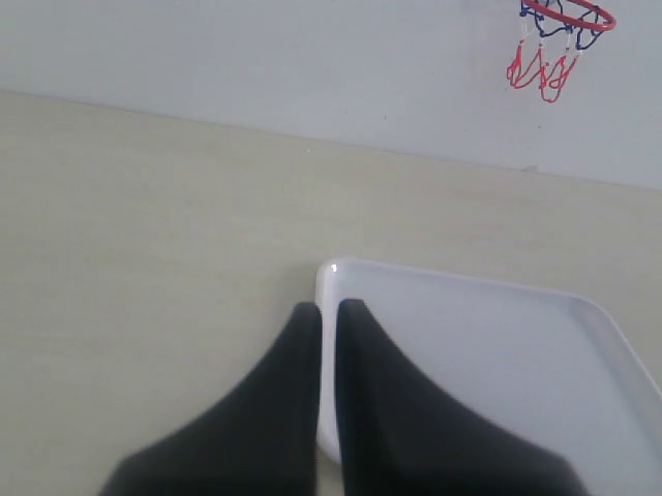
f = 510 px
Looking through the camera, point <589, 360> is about 41.2cm away.
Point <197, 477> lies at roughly 5.1cm from the camera.
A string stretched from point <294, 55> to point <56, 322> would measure 40.4cm.
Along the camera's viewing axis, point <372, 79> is 63.1cm out.
